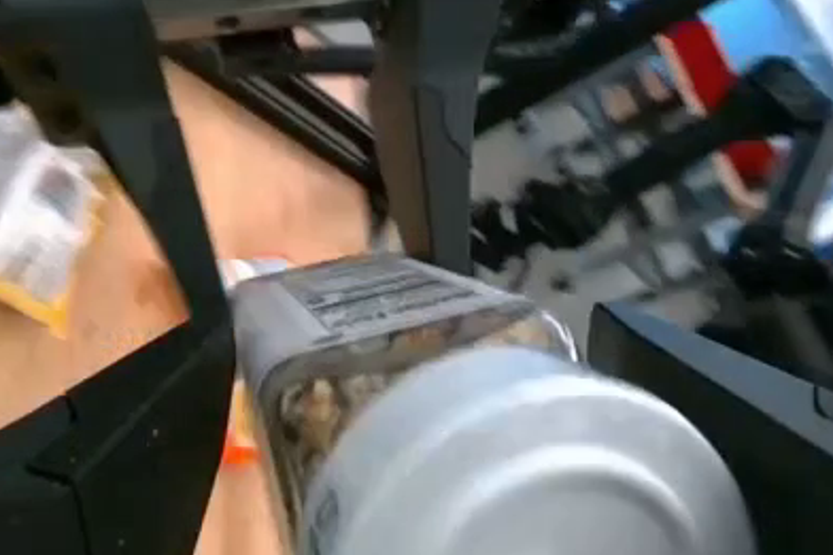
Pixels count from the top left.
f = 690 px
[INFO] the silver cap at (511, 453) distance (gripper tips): 5 cm.
